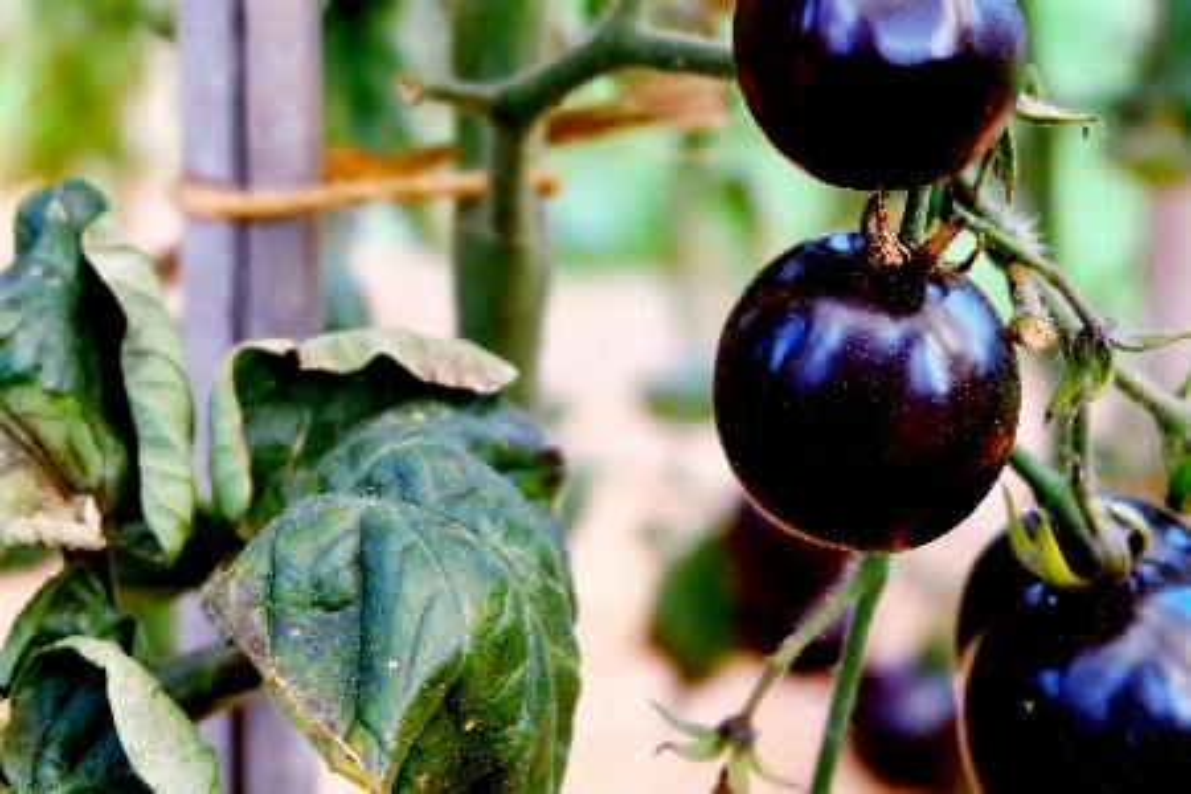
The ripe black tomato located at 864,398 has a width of 4.2 centimeters.
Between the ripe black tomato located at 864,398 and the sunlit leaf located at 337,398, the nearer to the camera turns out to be the ripe black tomato.
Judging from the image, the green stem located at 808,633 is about 3.0 centimeters long.
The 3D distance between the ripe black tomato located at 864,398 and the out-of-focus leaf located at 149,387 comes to 11.0 centimeters.
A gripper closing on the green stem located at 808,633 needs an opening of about 0.3 centimeters.
